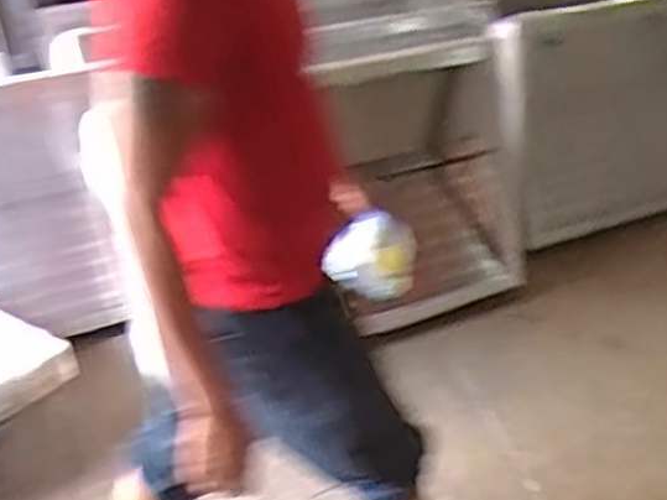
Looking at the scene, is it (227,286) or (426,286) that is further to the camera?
(426,286)

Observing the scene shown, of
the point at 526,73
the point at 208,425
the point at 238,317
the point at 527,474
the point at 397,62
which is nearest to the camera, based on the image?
the point at 208,425

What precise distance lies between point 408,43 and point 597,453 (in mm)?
1187

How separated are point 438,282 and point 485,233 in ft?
0.807

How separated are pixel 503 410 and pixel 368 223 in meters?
0.818

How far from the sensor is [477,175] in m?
2.569

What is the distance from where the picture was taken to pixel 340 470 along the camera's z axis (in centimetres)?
138.6

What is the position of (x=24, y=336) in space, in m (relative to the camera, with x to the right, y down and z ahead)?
(-0.859, 0.240, 2.307)

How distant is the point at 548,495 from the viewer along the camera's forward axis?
1949mm

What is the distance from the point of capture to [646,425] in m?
2.041

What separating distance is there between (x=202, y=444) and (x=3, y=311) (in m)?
1.575

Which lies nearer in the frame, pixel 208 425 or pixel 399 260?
pixel 208 425

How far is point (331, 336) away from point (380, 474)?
1.127ft

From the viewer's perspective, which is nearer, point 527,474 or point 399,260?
point 399,260

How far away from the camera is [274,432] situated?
53.28 inches

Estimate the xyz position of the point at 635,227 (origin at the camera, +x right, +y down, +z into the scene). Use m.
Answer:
(1.054, -0.080, 2.797)

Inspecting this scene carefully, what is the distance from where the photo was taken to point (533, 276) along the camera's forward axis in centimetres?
260.9

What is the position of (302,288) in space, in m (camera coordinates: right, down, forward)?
(-0.042, 0.054, 1.123)

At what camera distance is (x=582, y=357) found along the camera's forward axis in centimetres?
227.1

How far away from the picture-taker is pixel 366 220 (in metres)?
1.611

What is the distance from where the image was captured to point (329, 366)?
1.210 m

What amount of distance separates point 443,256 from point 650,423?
0.792m

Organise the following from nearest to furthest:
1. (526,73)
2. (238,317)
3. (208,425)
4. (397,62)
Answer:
(208,425) < (238,317) < (397,62) < (526,73)
